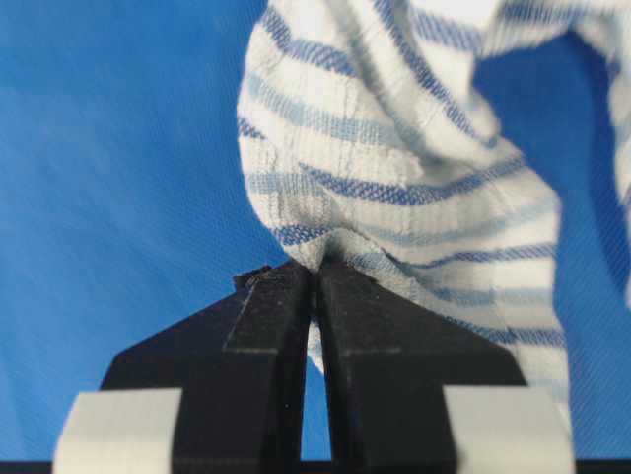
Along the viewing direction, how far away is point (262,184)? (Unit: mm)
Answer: Somewhere near 160 millimeters.
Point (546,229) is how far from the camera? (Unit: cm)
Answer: Maybe 16.4 centimeters.
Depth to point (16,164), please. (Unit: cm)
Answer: About 17.9 centimeters from the camera.
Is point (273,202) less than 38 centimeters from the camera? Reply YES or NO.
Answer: YES
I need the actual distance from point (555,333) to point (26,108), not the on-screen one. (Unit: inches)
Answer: Approximately 6.1 inches.
